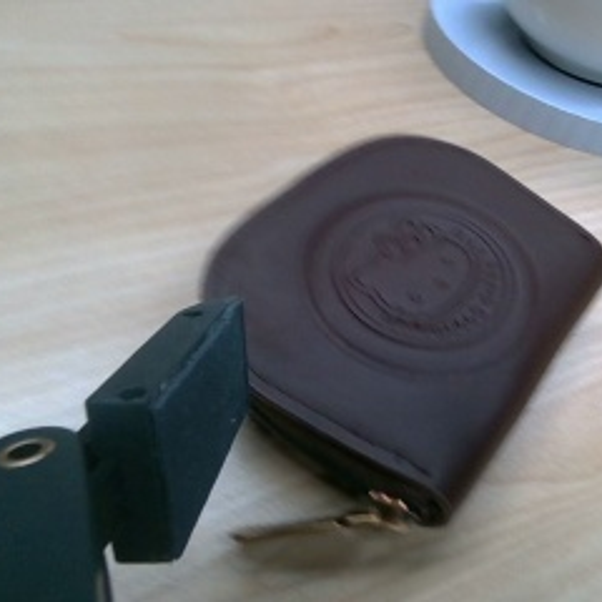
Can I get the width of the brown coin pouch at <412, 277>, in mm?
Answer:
About 84 millimetres.
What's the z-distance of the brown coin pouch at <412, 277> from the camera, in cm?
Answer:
That's 14.3 centimetres.
